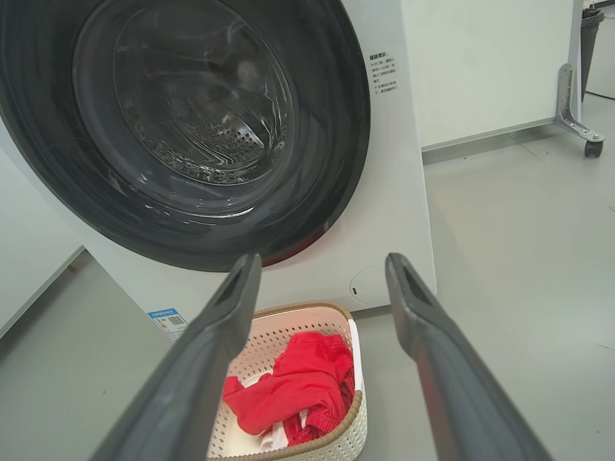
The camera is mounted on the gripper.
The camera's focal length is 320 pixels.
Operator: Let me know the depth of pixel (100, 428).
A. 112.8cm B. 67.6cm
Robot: B
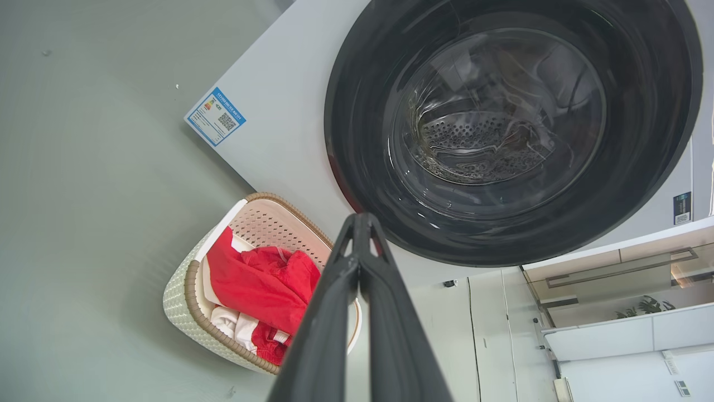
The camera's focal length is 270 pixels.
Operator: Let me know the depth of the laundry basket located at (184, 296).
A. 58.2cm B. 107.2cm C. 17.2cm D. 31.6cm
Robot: D
